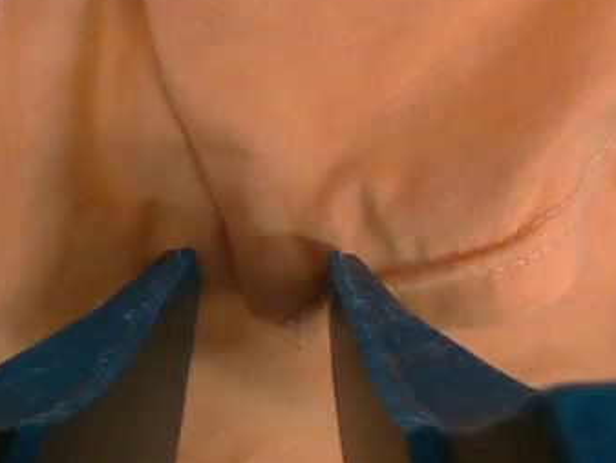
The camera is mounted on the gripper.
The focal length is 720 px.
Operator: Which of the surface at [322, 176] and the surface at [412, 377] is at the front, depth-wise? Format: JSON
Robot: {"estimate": "surface at [412, 377]"}
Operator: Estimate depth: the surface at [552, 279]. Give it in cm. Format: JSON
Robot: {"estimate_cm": 14.7}
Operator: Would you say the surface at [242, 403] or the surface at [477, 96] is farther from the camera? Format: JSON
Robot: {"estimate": "surface at [242, 403]"}
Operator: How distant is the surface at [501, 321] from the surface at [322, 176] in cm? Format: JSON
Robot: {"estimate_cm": 5.0}
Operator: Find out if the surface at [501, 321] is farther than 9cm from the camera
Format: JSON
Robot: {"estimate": true}
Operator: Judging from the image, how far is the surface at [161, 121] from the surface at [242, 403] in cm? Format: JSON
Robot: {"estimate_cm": 6.9}
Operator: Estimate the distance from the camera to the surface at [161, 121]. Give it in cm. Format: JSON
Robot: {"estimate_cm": 13.5}
